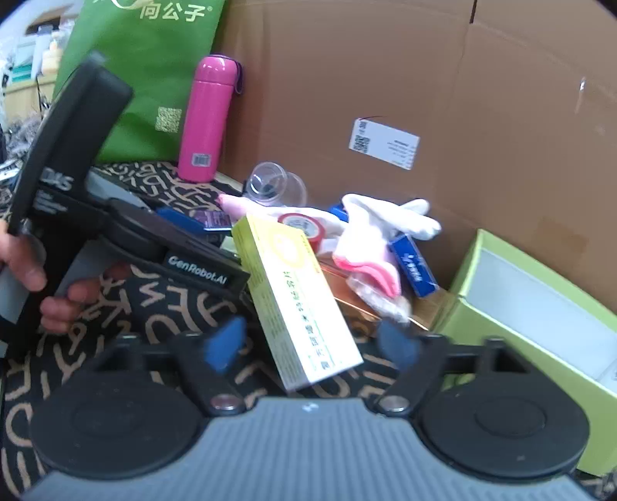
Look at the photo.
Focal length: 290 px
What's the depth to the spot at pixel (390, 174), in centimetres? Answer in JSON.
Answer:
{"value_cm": 30.9}
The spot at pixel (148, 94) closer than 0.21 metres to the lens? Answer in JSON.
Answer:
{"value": false}
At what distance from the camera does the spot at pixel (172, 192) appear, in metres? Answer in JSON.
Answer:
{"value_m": 0.361}
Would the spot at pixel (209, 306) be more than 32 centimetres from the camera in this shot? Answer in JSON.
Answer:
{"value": false}
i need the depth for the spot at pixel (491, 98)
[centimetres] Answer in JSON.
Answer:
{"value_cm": 21.8}
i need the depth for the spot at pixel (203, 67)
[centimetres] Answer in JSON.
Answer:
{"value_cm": 32.0}
